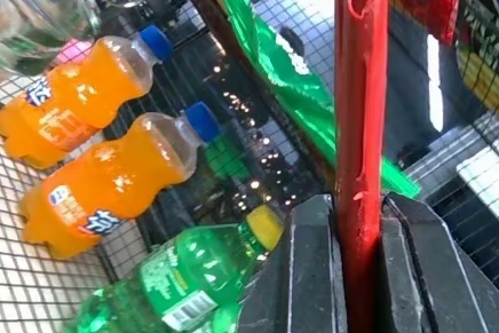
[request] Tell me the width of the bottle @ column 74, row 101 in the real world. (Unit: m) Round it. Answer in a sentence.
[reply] The width across the bottle @ column 74, row 101 works out to 0.06 metres.
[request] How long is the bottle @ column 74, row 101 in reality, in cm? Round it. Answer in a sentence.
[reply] The overall length of the bottle @ column 74, row 101 works out to 16 centimetres.
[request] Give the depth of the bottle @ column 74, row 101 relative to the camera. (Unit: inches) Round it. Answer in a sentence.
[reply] From where the picture was taken, the bottle @ column 74, row 101 is about 14 inches away.
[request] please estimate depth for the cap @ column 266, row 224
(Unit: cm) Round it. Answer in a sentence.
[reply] The cap @ column 266, row 224 appears at a camera distance of 30 centimetres.
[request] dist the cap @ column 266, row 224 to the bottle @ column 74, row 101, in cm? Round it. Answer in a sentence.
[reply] Measured in 3D, the distance from the cap @ column 266, row 224 to the bottle @ column 74, row 101 is 20 centimetres.
